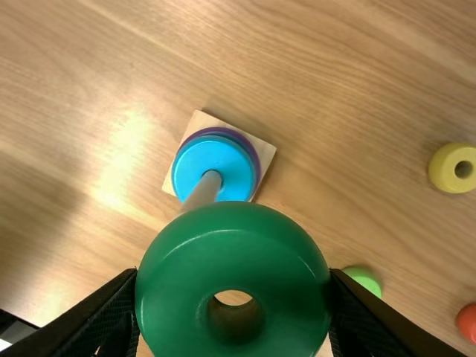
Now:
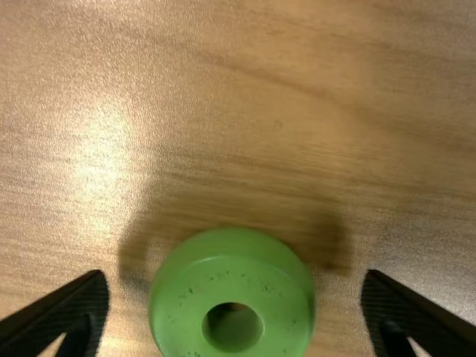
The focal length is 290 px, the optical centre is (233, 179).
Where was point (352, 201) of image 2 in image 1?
[397, 273]
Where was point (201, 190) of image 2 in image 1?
[357, 255]
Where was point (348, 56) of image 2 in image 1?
[412, 234]
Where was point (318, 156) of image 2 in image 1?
[393, 257]
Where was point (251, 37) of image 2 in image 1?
[389, 221]
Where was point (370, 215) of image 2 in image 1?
[400, 278]
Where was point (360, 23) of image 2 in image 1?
[418, 228]
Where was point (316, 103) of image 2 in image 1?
[399, 243]
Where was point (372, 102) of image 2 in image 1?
[413, 248]
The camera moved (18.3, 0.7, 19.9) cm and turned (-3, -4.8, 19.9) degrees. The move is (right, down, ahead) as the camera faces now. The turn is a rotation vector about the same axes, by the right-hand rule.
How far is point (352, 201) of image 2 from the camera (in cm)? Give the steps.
Same point in image 1: (397, 273)
Lens distortion: small
With the camera's turn undone = (397, 273) rotated by (3, 4.8, -19.9) degrees = (450, 194)
Disparity in x = 450 - 352 = 98 px
Pixels from centre = 450 - 233 = 217 px
Depth = (focal length · move right - pixels from centre · move ahead) / disparity = (290 · 18.3 - 217 · 19.9) / 98 = (5307 - 4318.3) / 98 = 988.7 / 98 = 10.1 cm
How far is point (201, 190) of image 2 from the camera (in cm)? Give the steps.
Same point in image 1: (357, 255)
Lens distortion: small
With the camera's turn undone = (357, 255) rotated by (3, 4.8, -19.9) degrees = (402, 190)
Disparity in x = 402 - 201 = 201 px
Pixels from centre = 402 - 233 = 169 px
Depth = (focal length · move right - pixels from centre · move ahead) / disparity = (290 · 18.3 - 169 · 19.9) / 201 = (5307 - 3363.1) / 201 = 1943.9 / 201 = 9.7 cm
